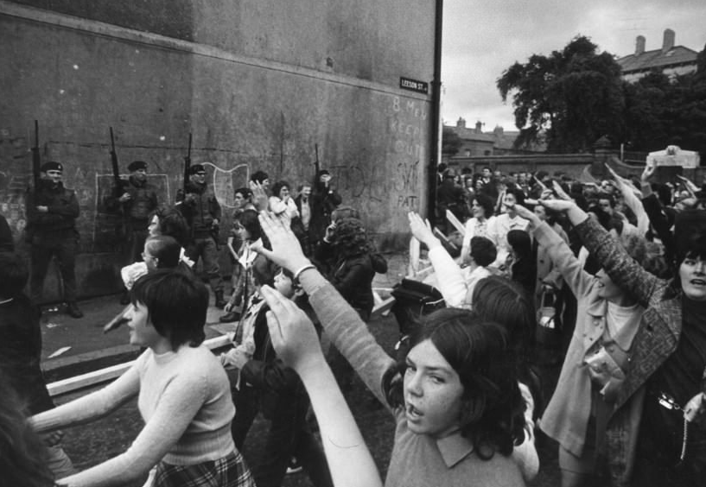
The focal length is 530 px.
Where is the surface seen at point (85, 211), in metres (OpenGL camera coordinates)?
(-3.80, 0.45, -7.77)

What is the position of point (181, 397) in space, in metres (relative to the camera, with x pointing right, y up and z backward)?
(-0.61, -0.55, -1.94)

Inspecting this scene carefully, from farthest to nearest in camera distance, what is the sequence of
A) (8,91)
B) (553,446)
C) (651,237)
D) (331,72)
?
(331,72) → (8,91) → (651,237) → (553,446)

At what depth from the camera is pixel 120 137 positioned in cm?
795

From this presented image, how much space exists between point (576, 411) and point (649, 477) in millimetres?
444

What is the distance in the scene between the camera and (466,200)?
46.4 ft

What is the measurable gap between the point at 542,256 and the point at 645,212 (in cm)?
119

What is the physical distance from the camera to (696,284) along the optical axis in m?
2.07

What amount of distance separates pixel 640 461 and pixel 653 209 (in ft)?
8.32

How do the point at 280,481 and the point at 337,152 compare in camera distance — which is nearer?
the point at 280,481

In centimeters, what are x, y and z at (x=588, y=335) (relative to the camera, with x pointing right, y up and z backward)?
(120, -47, -265)

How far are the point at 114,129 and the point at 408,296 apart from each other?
565cm

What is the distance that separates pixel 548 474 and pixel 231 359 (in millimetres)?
2314

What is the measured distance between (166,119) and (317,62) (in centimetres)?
377

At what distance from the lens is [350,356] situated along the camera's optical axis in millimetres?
1583

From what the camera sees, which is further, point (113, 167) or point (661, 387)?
point (113, 167)

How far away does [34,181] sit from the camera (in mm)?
7115

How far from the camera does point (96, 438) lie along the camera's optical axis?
402cm

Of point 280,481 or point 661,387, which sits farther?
point 280,481

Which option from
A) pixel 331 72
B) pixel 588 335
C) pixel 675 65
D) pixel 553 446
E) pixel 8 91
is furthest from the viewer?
pixel 675 65

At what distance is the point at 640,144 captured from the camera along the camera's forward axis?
27.2 m

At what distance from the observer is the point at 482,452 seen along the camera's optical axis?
4.26 feet

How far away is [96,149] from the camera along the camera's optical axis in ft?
25.3
